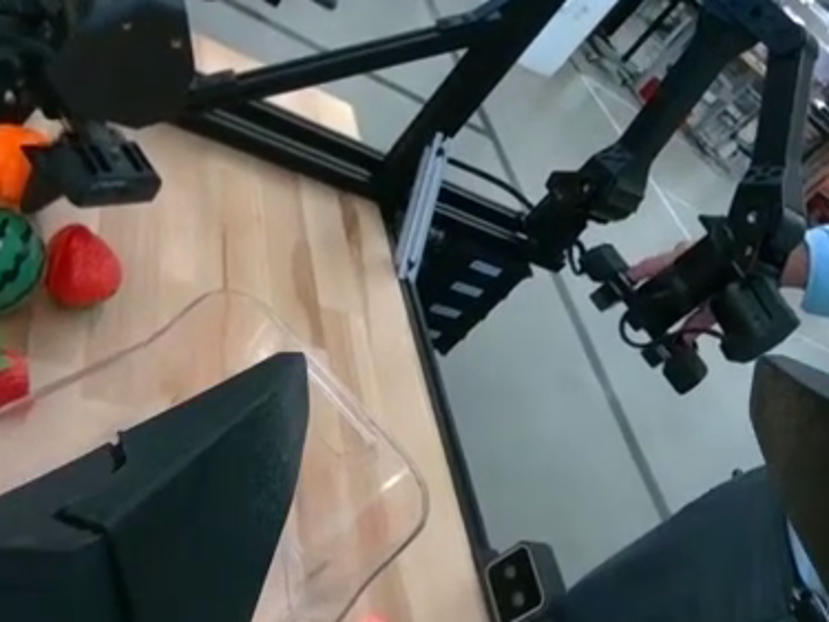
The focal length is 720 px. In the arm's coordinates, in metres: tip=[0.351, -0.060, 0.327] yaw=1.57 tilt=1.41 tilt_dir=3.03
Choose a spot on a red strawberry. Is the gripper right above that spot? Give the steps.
Red strawberry: at (87, 271)
Going straight down, the gripper lands: below the picture
Gap right in the picture: about -0.108 m
Gap up in the picture: about 0.286 m
Picture right, in the arm's axes = (cos(yaw), sin(yaw)) = (cos(1.57), sin(1.57)) = (0.001, 1.000)
Picture up, in the arm's axes = (-sin(yaw), cos(yaw)) = (-1.000, 0.001)
Move = gap right * picture right + gap up * picture up = -0.108 * (0.001, 1.000) + 0.286 * (-1.000, 0.001) = (-0.286, -0.108) m
Target = tip + move = (0.351, -0.060) + (-0.286, -0.108) = (0.065, -0.168) m
Length of the move = sqrt((-0.286)^2 + (-0.108)^2) = 0.306 m
Lined up (within 0.02 m)? 0.306 >= 0.02, so no
